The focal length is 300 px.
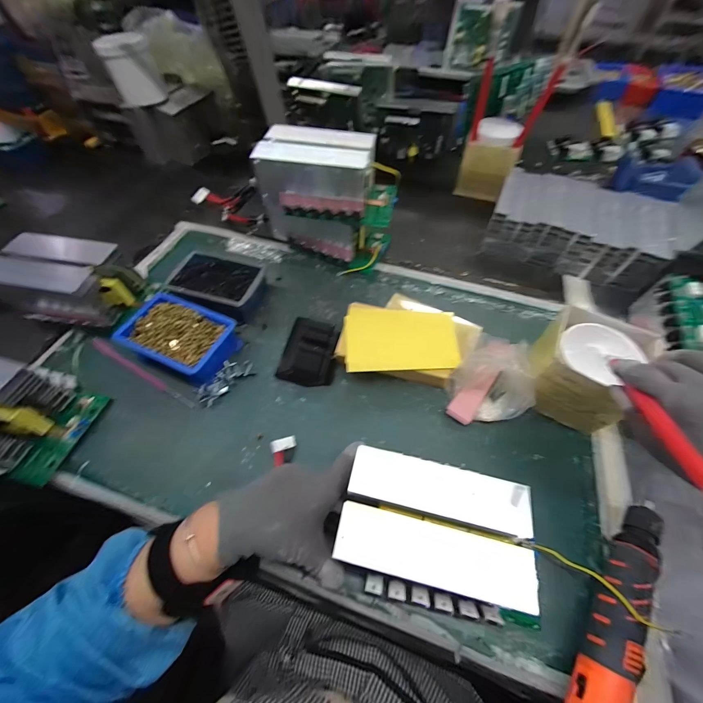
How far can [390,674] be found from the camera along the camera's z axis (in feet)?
1.12

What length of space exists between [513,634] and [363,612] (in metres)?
0.15

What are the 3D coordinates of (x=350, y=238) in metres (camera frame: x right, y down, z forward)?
(-0.001, -0.204, 0.547)

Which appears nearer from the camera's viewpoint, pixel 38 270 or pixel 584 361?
pixel 584 361

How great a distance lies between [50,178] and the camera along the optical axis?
2.447ft

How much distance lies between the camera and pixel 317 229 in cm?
56.5

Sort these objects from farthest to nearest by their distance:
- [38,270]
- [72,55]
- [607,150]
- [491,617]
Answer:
1. [607,150]
2. [72,55]
3. [38,270]
4. [491,617]

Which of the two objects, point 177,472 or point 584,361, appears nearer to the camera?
point 177,472

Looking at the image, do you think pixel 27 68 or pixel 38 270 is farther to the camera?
pixel 27 68

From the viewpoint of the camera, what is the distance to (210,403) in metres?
0.43

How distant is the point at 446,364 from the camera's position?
0.43m

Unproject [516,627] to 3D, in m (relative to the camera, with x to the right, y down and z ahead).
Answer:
(0.165, 0.277, 0.303)

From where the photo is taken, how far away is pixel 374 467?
1.027 feet

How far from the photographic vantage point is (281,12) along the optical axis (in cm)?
123.5

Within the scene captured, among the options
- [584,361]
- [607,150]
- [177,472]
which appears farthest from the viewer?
[607,150]

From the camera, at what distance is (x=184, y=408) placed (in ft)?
1.38

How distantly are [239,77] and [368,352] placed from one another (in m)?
0.77

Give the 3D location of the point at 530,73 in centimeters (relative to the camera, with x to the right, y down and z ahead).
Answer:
(45.8, -70.8, 77.1)

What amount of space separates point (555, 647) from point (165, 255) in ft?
2.60

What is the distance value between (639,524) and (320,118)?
958 mm

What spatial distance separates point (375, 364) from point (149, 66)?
0.83 m

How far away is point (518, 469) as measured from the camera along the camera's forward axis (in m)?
0.39

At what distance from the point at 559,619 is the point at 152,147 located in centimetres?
115.6
